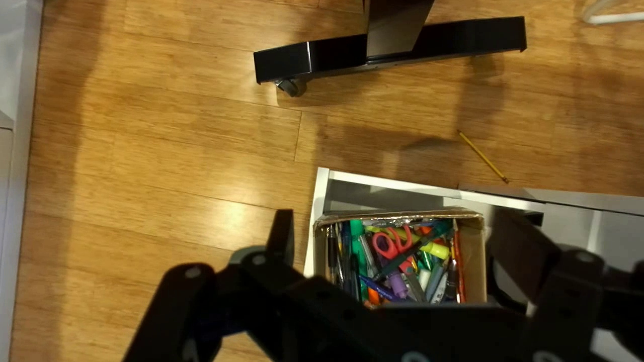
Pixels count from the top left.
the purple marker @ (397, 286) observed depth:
19.1 inches
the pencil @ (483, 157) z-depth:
37.3 inches
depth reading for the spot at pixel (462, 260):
18.9 inches
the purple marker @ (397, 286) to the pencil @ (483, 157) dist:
23.4 inches
